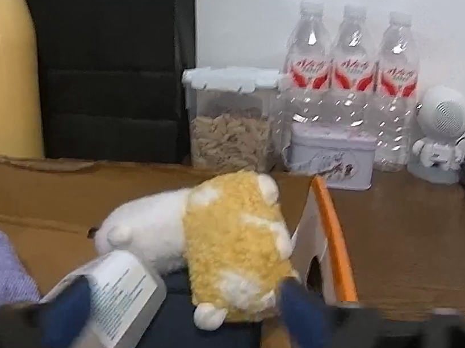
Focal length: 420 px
Prompt: The white-and-yellow plush toy width?
Response: 2.2 inches.

Prompt: Next, the distance between the white-and-yellow plush toy located at (238, 246) and the white bottle located at (399, 60).
Response: 17.3 inches.

Prompt: how far away is the white bottle located at (399, 60) from the camera in this shot
Response: 19.6 inches.

